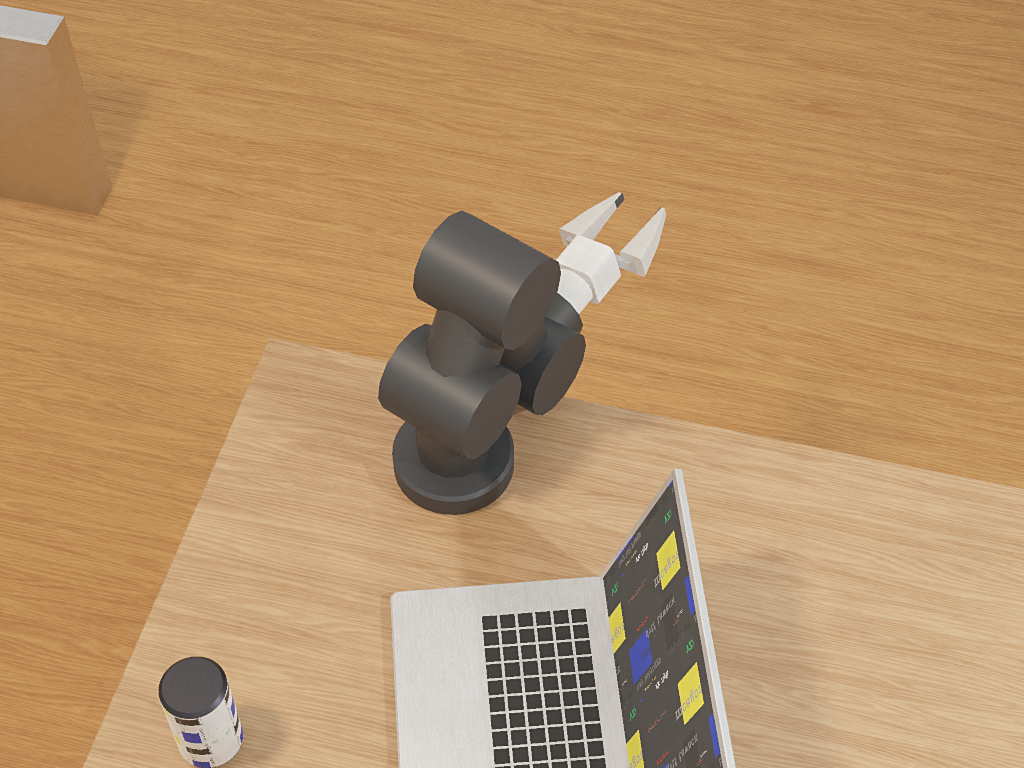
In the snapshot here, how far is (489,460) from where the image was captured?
1.833 metres

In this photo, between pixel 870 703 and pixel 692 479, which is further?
pixel 692 479

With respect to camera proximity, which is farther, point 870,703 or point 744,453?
point 744,453

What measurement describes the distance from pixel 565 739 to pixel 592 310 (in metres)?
1.244

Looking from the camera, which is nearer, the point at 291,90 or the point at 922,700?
the point at 922,700

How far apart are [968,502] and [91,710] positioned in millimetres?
1274

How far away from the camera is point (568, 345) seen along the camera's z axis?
182.9 cm

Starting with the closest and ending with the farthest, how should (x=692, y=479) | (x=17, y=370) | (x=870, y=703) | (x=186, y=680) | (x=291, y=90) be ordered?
(x=186, y=680)
(x=870, y=703)
(x=692, y=479)
(x=17, y=370)
(x=291, y=90)

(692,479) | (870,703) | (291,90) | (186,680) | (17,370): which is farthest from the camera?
(291,90)

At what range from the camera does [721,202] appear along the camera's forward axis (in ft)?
9.676

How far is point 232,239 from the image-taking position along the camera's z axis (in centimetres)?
289.8

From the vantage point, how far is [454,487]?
181.2 centimetres

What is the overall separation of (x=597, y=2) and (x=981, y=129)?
2.603ft

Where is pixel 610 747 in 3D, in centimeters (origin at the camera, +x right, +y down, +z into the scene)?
(9.9, 36.6, 165.1)

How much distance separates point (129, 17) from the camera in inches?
128.09

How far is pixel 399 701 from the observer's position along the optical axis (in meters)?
1.682

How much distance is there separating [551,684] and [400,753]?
0.560 ft

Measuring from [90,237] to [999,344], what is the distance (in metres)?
1.585

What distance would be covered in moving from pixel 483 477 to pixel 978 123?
5.424 ft

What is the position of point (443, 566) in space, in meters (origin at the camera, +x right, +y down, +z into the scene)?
(-0.075, 0.200, 1.792)

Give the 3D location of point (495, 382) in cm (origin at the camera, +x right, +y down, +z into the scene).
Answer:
(-1.7, -0.2, 170.0)

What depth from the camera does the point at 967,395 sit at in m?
2.688

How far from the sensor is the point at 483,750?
1.649 metres
